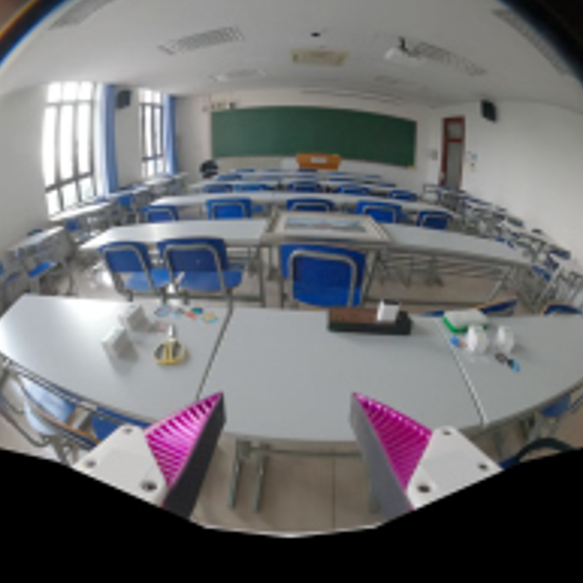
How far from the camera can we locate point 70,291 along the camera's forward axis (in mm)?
2249

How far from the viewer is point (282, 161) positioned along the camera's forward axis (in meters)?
6.376

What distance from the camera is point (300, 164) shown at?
5.327 m

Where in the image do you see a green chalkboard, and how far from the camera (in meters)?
[309, 137], 6.073 meters

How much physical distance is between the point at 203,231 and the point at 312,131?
6062 mm

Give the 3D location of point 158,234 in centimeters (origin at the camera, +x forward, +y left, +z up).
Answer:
(138.6, 77.6, 34.0)

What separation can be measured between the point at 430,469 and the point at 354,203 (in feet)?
7.379

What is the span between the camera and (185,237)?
3.974 feet

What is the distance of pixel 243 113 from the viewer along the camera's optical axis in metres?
5.751

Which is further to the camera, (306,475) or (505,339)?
(306,475)

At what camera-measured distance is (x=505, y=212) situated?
132.10 inches

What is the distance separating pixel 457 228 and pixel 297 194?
3568 mm

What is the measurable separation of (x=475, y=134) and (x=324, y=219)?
5.403 m

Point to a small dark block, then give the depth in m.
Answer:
(376,318), 0.669 m

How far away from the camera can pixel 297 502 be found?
0.872m

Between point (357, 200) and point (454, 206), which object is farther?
point (454, 206)

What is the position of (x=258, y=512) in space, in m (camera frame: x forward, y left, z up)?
(0.823, 0.142, -0.943)

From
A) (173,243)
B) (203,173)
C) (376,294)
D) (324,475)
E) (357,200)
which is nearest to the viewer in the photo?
(324,475)

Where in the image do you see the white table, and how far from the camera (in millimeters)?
(285, 370), 557 millimeters

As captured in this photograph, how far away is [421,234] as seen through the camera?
1.439 meters
